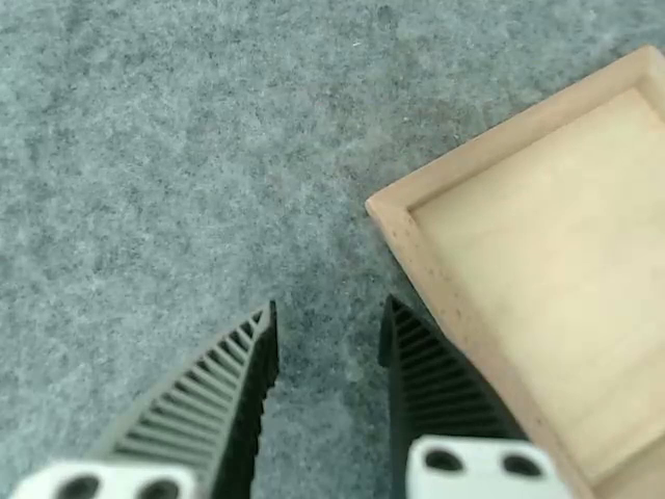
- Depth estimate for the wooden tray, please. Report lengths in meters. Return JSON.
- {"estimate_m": 0.16}
